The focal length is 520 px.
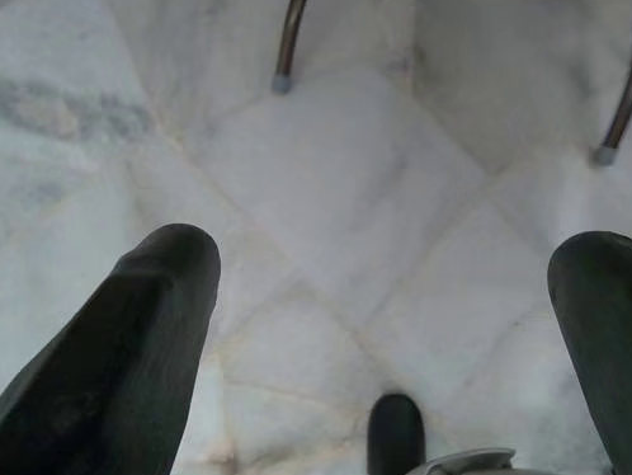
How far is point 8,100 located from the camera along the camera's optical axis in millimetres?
767

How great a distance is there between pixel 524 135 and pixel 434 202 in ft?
0.54

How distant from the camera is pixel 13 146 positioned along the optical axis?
0.75 meters

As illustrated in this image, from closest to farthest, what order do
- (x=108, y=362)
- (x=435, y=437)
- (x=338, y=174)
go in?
(x=108, y=362)
(x=435, y=437)
(x=338, y=174)

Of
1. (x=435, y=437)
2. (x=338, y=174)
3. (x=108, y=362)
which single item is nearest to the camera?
(x=108, y=362)

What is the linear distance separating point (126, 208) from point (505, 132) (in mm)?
530

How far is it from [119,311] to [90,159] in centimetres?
73.3

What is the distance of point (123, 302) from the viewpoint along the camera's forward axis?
0.237ft

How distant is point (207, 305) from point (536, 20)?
0.82 m

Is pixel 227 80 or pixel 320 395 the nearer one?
pixel 320 395

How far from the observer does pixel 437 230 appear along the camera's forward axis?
673 millimetres

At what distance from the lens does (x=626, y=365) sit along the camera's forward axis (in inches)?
2.94

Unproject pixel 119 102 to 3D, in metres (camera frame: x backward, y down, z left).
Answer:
(-0.751, -0.193, 0.279)

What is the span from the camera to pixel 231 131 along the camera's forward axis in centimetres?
72.6

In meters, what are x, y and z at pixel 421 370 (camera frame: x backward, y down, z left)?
(-0.636, 0.164, -0.131)

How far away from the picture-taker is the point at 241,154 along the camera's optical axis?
28.24 inches

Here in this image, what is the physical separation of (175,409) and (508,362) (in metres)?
0.62

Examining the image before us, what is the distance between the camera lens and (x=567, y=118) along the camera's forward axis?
70.3cm

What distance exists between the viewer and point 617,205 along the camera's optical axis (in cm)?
66.7

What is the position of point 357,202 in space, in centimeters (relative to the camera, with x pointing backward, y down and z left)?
(-68.9, -4.6, -5.5)

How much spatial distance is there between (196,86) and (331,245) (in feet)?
1.00

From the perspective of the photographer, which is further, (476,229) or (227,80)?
(227,80)
